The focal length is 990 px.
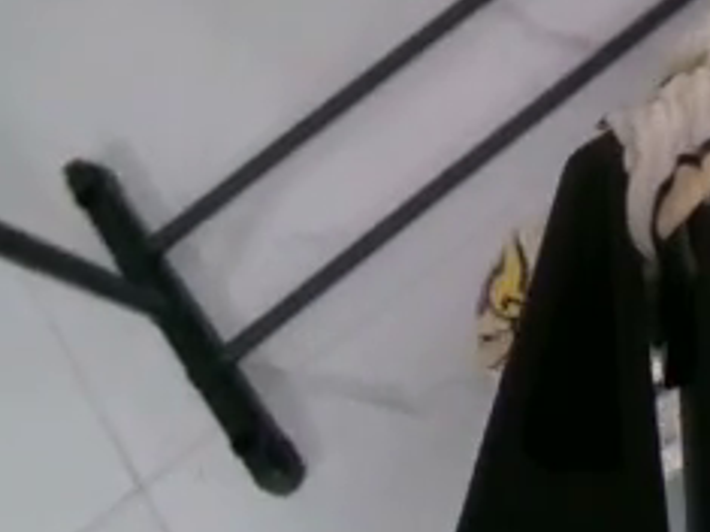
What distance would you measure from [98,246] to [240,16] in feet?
0.912

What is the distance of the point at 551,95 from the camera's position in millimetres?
942

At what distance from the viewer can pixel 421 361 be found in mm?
912

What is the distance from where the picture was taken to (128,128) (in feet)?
3.540

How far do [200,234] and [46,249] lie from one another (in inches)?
9.30

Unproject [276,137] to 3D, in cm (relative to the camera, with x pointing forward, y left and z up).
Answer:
(102.3, 7.4, 13.0)

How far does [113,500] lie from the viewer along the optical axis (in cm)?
96.7

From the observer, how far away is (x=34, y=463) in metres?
1.001

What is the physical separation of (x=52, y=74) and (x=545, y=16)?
53.4 centimetres

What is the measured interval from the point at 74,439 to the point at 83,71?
390 mm

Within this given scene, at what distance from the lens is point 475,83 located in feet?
3.190

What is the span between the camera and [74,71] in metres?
1.122

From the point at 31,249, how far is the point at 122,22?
0.424m

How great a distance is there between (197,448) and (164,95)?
14.57 inches

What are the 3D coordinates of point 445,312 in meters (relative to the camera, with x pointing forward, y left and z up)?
(0.918, -0.087, -0.044)

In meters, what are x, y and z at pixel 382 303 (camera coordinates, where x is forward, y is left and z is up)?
(0.939, -0.030, -0.035)

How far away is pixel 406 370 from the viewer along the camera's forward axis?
2.997 feet

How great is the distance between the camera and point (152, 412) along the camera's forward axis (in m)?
0.979
